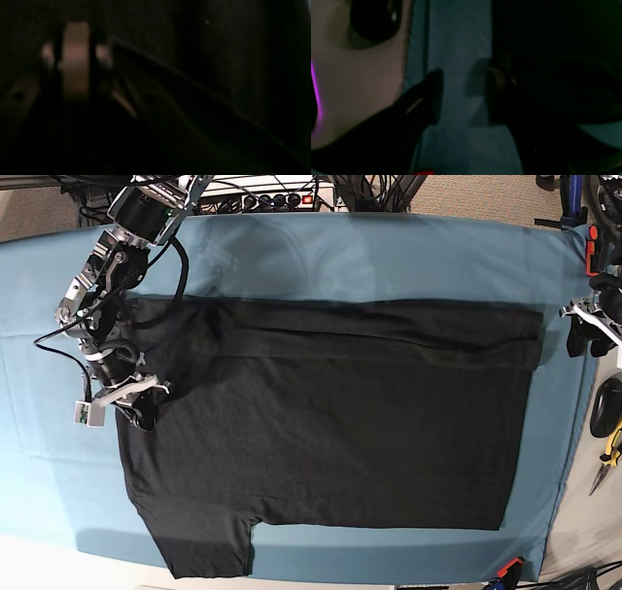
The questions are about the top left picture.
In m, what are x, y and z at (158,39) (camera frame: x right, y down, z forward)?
(0.001, -0.031, 0.209)

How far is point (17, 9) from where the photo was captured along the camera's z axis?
231mm

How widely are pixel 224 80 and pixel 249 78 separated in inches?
0.53

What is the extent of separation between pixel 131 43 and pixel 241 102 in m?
0.074

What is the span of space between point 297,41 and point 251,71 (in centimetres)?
3.1

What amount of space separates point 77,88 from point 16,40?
6.09 inches

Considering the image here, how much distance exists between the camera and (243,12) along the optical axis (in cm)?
20.9

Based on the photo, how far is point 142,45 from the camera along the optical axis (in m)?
0.209

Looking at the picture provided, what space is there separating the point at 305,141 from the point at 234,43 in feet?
0.205

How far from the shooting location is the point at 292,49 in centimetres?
19.8

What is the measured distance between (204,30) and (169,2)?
0.031 m

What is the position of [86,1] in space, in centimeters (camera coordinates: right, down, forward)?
(-5.0, -6.2, 22.6)

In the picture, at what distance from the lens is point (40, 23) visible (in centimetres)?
22.4

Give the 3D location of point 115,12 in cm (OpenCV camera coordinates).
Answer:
(-2.7, -5.2, 22.0)

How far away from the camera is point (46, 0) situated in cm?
23.1

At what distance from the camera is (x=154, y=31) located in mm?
211

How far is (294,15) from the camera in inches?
8.12

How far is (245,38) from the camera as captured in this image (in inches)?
7.99
